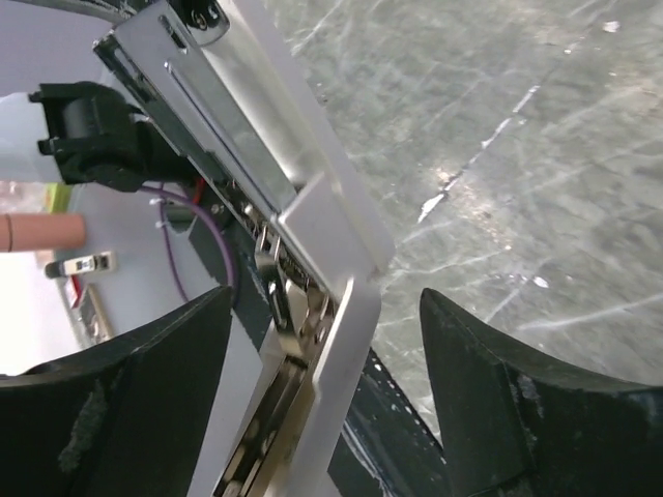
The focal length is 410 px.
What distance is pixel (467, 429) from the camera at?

~0.094 m

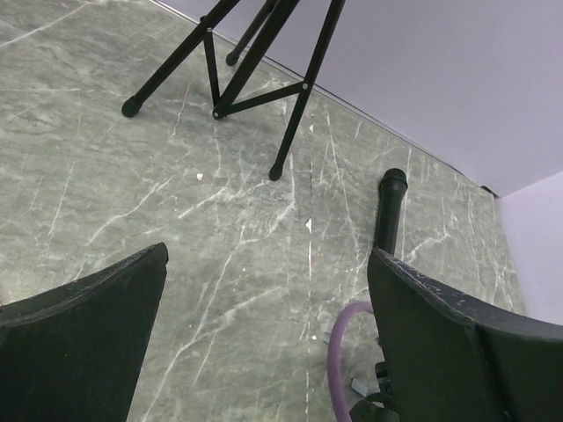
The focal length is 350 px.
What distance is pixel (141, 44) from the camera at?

~0.491 m

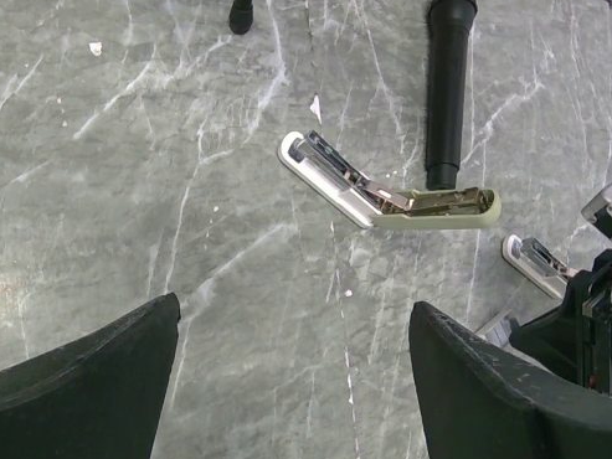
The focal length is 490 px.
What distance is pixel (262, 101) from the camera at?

~0.399 m

